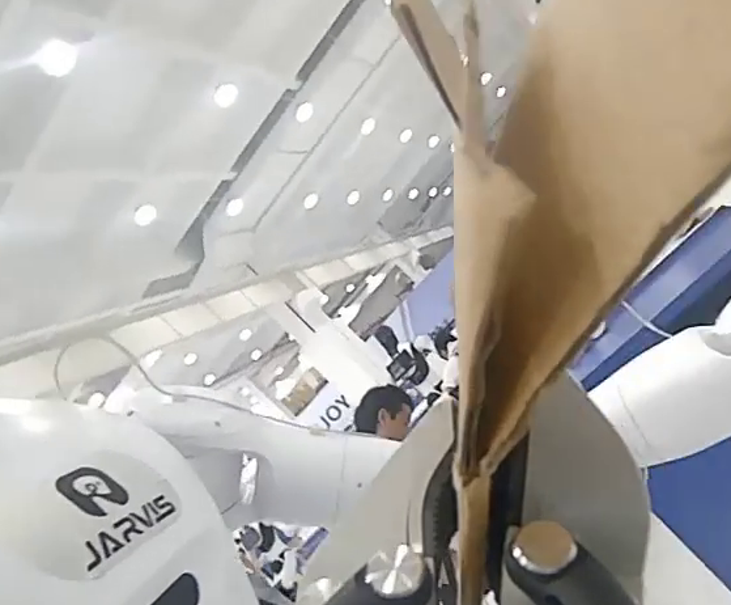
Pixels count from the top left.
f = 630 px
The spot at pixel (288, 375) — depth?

626.4 cm.

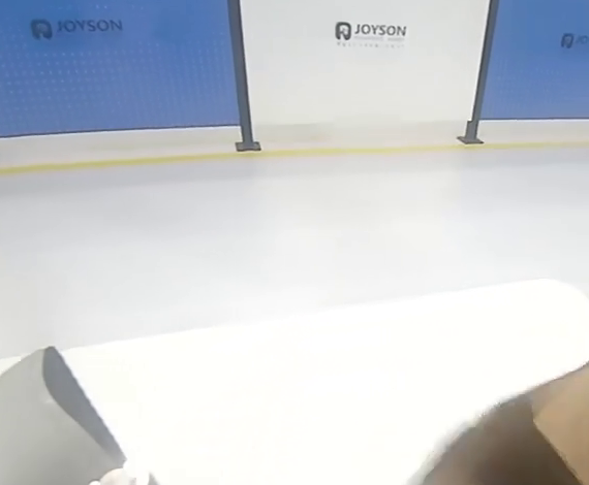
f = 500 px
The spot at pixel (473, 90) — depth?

318.8 cm.

